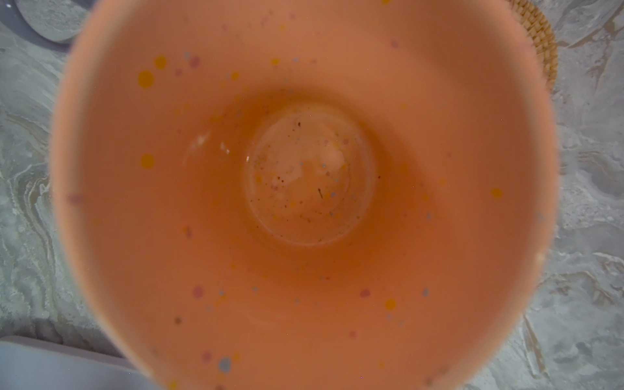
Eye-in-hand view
Estimate how far from the lens the rattan coaster at (543, 47) is. Answer in cm. Number only. 17.4
Estimate how far from the lens the spot at pixel (560, 185) is. Answer in cm. Number only. 18.2
Estimate how far from the lens the spot at pixel (333, 339) is. Answer in cm. Number only. 7.2
Estimate how far from the lens the spot at pixel (555, 240) is. Answer in cm. Number only. 18.4
Estimate how far from the lens the spot at pixel (305, 345) is. Answer in cm. Number only. 7.0
